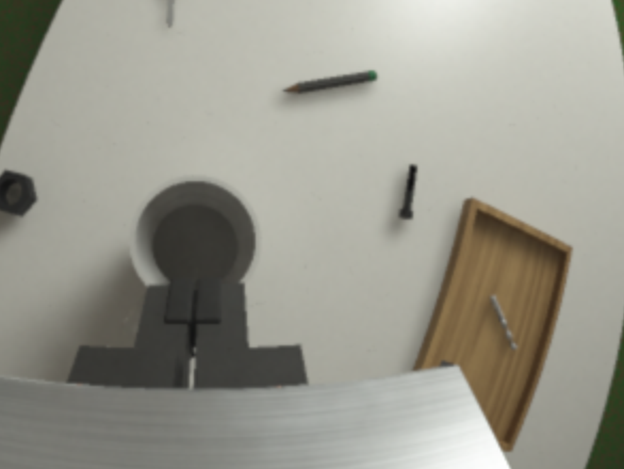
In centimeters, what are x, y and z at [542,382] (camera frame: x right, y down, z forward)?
(24.6, 15.9, 40.1)

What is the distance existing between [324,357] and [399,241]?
112 mm

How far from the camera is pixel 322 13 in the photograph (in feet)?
1.19

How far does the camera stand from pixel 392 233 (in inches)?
14.27

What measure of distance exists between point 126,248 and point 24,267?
0.09m

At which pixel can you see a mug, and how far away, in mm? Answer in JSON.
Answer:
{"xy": [192, 235], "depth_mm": 315}

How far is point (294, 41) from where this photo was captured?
35.2 cm

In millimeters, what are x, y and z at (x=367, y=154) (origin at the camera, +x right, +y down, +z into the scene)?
(48, -66, 361)

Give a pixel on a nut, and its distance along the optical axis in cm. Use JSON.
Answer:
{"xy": [5, 186], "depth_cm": 27.3}

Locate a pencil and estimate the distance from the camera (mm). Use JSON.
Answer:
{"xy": [331, 82], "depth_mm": 348}

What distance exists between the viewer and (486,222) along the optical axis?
0.39m

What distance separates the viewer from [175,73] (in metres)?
0.32

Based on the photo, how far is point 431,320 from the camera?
1.198 ft

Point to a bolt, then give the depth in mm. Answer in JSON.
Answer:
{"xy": [409, 195], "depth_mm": 358}

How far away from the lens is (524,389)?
38.8 cm

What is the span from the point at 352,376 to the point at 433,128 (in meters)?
0.23

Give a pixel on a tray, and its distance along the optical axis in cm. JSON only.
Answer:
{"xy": [473, 320], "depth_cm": 37.6}

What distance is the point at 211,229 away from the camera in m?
0.32
